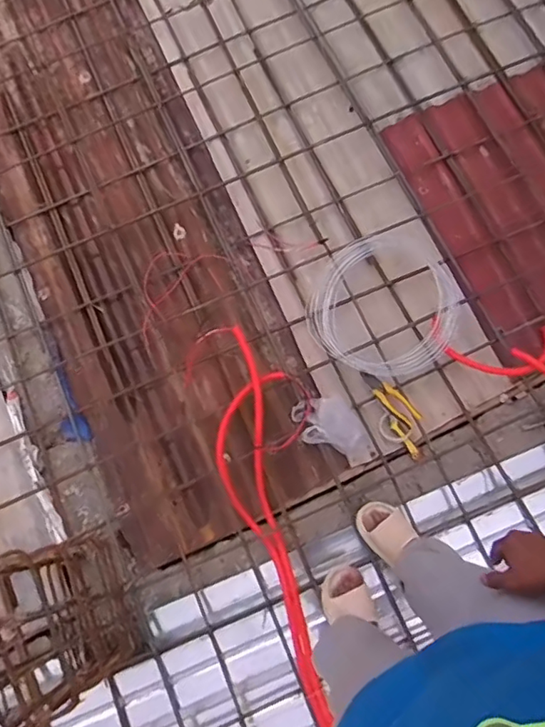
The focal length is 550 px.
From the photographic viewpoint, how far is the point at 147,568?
1502 millimetres

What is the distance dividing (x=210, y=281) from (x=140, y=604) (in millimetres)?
925

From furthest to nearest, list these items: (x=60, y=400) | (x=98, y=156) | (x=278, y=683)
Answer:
(x=98, y=156) > (x=60, y=400) > (x=278, y=683)

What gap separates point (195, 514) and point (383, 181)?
1.135 m

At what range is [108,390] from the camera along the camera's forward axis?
159.7 centimetres

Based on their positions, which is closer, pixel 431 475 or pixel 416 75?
pixel 431 475

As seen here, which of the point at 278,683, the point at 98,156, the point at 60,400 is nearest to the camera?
the point at 278,683

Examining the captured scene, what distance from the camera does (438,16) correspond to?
183.8 cm

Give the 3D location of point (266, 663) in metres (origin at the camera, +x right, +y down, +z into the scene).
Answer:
(-0.015, 0.765, 1.404)

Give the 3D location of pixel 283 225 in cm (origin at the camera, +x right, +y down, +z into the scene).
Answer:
(3.4, -42.3, 168.6)

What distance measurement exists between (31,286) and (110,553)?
2.749ft

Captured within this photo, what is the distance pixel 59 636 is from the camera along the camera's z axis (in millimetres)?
1317

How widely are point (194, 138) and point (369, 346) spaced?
907 mm

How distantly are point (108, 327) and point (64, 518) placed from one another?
56.0 cm

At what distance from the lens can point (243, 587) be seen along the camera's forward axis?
56.95 inches

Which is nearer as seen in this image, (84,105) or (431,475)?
(431,475)

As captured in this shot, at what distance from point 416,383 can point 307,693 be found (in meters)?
0.831

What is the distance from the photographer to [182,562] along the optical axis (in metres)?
1.458

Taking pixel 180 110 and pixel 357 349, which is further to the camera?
pixel 180 110

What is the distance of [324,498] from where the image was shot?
1.479m

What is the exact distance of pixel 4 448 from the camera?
1567 mm

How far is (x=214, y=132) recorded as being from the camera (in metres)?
1.805

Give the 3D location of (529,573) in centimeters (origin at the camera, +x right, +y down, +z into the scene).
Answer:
(31.1, 25.3, 66.6)
